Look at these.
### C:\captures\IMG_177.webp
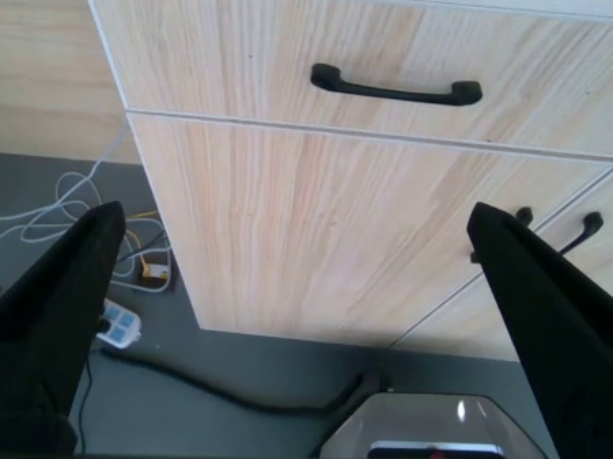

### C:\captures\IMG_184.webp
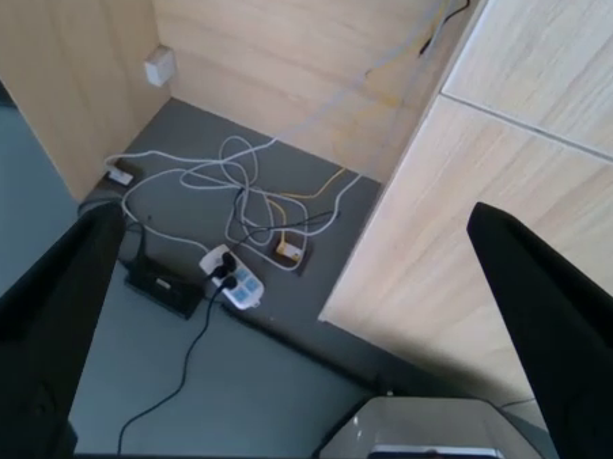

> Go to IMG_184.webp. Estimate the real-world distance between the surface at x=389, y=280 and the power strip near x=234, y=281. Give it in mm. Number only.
425
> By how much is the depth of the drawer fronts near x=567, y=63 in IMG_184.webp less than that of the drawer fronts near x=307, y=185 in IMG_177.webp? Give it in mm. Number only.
99
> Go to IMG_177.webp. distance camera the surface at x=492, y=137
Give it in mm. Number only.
405
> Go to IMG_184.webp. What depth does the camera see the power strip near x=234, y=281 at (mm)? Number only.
1055
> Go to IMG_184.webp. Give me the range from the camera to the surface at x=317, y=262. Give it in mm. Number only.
1125
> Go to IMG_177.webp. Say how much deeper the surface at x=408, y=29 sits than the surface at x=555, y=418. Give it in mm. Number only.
212
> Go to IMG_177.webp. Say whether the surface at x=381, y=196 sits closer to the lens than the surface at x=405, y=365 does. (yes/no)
Yes.
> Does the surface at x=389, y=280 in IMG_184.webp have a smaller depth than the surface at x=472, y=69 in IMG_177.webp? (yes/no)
No.
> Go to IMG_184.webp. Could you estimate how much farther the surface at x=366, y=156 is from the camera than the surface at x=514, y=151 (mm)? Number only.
724
